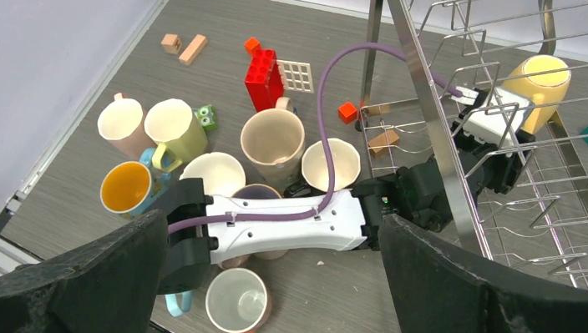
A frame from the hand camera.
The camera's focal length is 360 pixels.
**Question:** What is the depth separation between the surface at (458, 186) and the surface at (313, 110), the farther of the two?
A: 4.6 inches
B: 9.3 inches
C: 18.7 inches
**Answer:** C: 18.7 inches

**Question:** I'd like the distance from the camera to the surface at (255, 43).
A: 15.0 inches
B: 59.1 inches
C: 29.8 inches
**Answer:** C: 29.8 inches

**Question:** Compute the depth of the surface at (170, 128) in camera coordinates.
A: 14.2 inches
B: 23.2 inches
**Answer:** B: 23.2 inches

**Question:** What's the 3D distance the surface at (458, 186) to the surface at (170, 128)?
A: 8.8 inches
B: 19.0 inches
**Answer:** B: 19.0 inches

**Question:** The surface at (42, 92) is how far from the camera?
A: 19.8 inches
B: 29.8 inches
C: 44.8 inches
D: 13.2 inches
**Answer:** B: 29.8 inches

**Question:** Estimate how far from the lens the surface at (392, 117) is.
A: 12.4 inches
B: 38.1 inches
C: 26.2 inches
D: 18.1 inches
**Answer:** C: 26.2 inches

